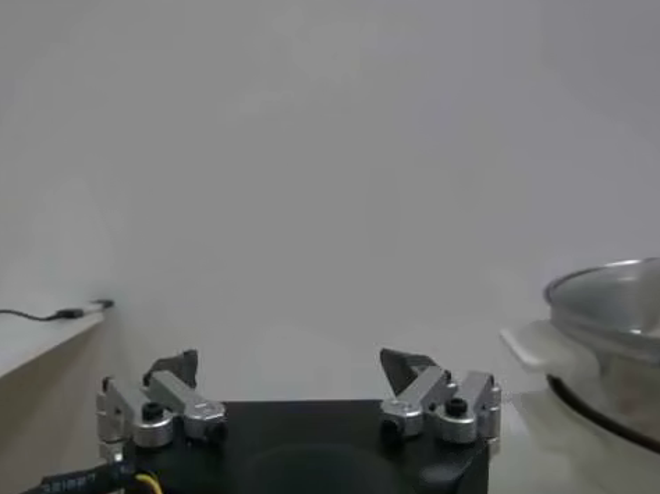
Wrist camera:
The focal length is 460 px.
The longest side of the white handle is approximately 6.2 cm.
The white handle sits 32.3 cm from the camera.
